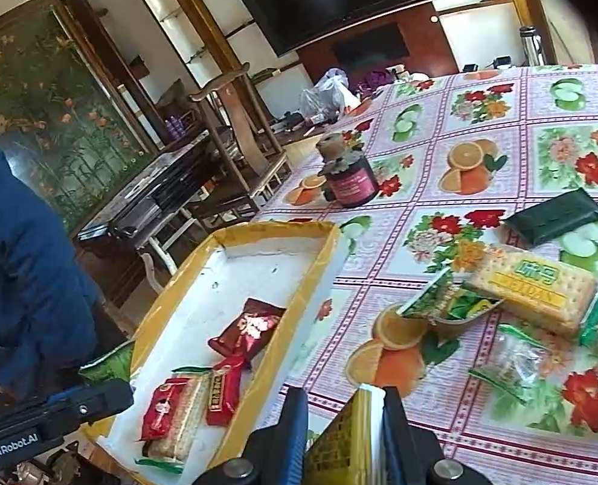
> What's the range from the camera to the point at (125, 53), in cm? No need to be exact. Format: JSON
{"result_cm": 310}
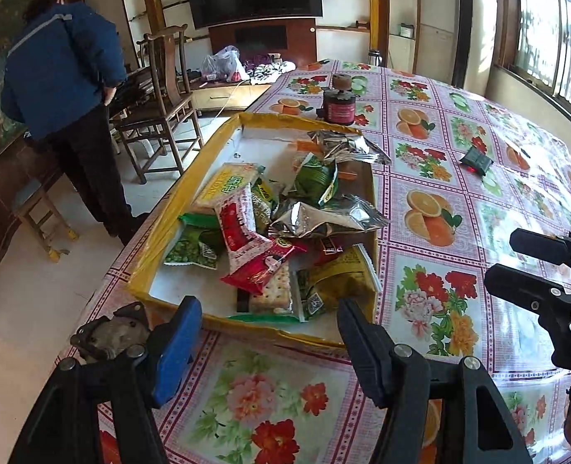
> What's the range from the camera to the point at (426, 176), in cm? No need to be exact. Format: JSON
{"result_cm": 32}
